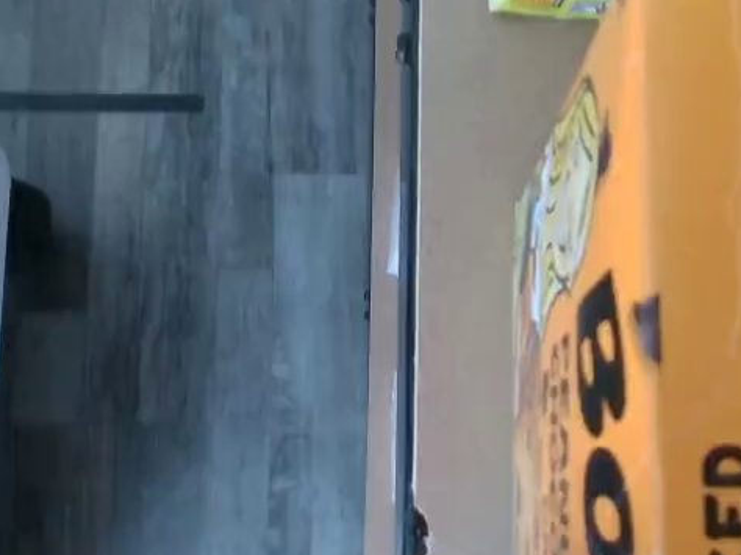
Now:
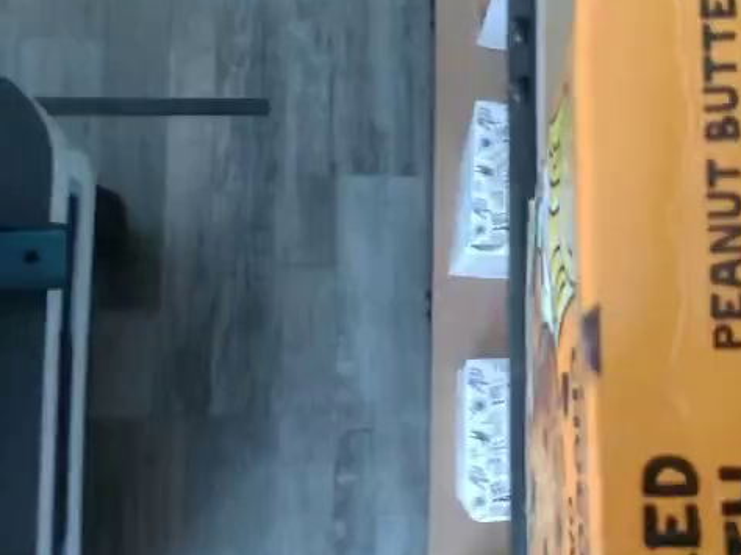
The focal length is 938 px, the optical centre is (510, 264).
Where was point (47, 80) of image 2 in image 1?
out of view
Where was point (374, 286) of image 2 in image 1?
[312, 288]
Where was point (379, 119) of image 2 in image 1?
[318, 117]
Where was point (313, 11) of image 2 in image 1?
[251, 6]
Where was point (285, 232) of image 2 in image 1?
[219, 231]
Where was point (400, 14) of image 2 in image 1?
[341, 11]
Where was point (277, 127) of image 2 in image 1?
[212, 124]
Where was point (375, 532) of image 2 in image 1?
[311, 540]
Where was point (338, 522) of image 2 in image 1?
[272, 531]
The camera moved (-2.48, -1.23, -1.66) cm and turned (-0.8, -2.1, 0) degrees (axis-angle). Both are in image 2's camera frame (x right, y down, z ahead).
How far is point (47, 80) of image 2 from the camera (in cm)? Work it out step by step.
Same point in image 1: out of view, so can't triangulate
Estimated depth ≈ 99.1 cm
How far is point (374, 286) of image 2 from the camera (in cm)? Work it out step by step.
Same point in image 1: (312, 288)
Lens distortion: small
Without the rotation = (312, 288) rotated by (0.8, 2.1, 0) degrees = (348, 275)
Disparity in x = 348 − 374 = -26 px
Pixels from centre = 348 − 510 = -162 px
Depth = (focal length × move right − pixels from centre × move ahead) ÷ disparity = (938 × (-2.48) − (-162) × (-1.66)) ÷ (-26) = (-2326.24 − 268.92) ÷ (-26) = -2595.16 ÷ (-26) = 99.8 cm
